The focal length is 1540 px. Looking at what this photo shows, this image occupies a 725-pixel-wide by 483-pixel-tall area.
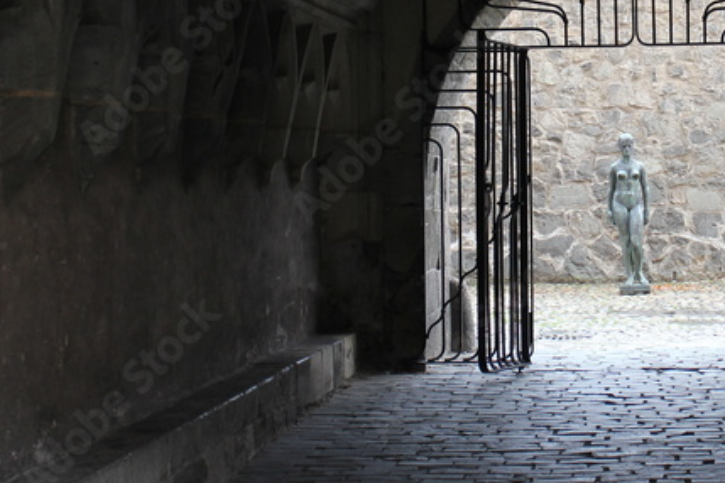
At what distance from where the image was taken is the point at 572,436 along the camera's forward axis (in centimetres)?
696

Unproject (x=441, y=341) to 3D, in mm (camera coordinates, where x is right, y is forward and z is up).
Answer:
(514, 10012, -645)

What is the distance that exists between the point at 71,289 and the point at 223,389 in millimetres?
1541

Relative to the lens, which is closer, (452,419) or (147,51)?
(147,51)

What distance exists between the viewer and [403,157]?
936cm

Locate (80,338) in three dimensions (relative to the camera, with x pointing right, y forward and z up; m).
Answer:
(-0.90, 5.17, -0.31)

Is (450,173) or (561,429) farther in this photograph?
(450,173)

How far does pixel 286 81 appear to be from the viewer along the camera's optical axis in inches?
291

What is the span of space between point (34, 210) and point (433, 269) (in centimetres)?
524

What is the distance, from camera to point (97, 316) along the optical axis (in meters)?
5.33

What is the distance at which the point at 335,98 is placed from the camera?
8859mm

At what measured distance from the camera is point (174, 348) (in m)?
6.23

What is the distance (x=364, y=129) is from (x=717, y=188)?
787 centimetres

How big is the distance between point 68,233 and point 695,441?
3.05 meters

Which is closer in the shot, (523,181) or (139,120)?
(139,120)

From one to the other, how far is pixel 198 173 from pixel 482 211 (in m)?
3.17

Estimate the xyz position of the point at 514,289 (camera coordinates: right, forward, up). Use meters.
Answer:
(0.96, 9.77, -0.31)

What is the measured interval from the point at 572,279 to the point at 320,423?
30.7ft

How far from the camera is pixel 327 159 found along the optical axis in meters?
9.08

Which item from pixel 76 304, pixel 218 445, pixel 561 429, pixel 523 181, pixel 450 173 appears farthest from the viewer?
pixel 450 173

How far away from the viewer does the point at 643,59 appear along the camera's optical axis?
1650 cm

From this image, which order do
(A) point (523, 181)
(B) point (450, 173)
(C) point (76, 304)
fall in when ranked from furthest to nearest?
(B) point (450, 173) > (A) point (523, 181) > (C) point (76, 304)

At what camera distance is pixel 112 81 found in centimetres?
503
